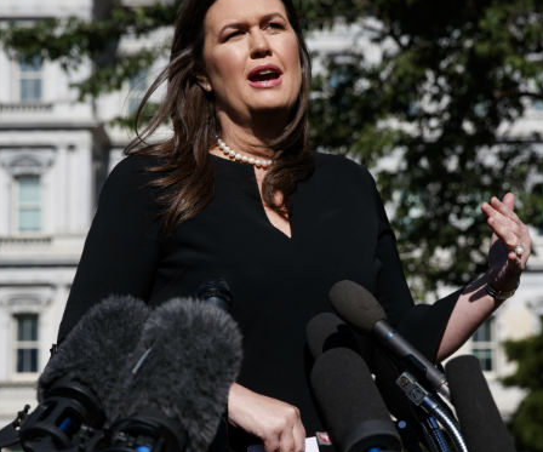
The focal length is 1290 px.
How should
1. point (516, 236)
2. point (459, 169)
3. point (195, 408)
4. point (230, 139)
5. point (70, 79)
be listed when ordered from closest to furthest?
point (195, 408)
point (516, 236)
point (230, 139)
point (459, 169)
point (70, 79)

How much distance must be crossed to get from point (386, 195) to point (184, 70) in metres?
9.51

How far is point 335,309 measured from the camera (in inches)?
101

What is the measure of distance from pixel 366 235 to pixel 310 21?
997 centimetres

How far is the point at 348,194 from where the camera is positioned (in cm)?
317

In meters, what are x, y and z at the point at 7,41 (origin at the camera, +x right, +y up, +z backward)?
(-2.82, 1.97, -13.78)

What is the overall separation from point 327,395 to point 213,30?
1119 millimetres

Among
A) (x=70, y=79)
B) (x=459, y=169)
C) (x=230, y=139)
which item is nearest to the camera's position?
(x=230, y=139)

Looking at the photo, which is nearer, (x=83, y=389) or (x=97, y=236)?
(x=83, y=389)

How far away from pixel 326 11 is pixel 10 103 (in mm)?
31682

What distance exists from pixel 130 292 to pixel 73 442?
77 centimetres

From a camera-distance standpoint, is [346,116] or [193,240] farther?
[346,116]

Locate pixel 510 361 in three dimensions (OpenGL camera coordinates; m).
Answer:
(7.30, -4.14, -39.12)

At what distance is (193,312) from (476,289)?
2.99ft

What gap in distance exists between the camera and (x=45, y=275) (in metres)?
42.8

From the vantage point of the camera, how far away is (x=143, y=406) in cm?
206

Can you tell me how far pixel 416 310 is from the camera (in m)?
2.99

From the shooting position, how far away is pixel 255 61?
306 cm

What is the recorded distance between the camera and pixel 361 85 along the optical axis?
46.8ft

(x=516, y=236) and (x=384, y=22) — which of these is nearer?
(x=516, y=236)

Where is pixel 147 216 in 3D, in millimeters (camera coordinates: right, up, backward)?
(-278, 22, -2875)

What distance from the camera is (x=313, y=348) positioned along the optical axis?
8.62 feet

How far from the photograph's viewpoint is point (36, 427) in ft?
6.72
